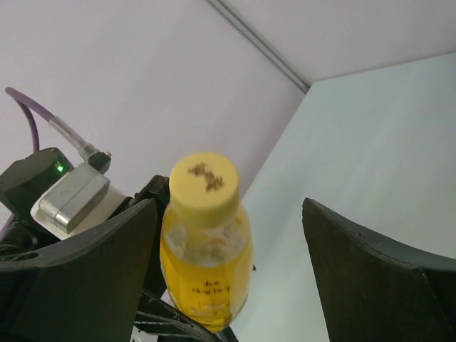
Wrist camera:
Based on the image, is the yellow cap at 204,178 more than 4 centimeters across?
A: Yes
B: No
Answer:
B
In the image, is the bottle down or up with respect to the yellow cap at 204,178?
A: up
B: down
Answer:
B
